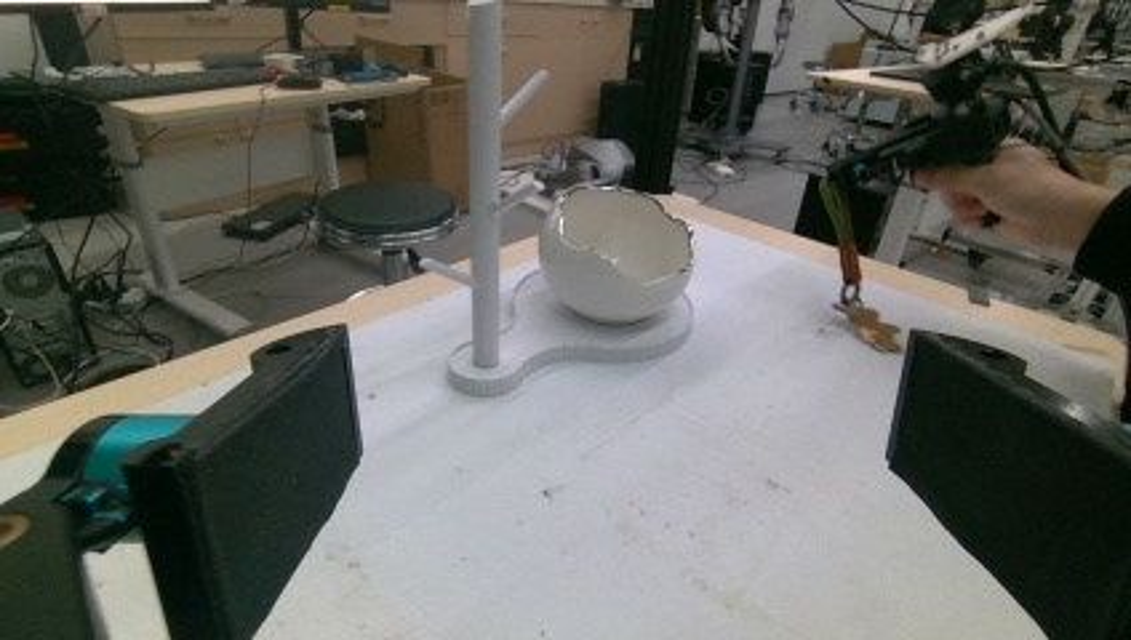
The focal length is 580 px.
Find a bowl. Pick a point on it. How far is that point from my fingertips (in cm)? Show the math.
Where the fingertips would meet: at (615, 358), depth: about 11.4 cm
Bowl: at (617, 270), depth: about 45.5 cm
Ahead = object depth - fingertip depth = 45.5 - 11.4 = 34.1 cm
Right of the fingertips: about 3.1 cm
Down from the fingertips: about -4.6 cm
Total distance = sqrt(ahead^2 + right^2 + down^2) = sqrt(34.1^2 + 3.1^2 + (-4.6)^2) = 34.5 cm
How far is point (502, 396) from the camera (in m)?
0.44
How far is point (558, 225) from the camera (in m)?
0.48
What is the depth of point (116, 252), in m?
1.92
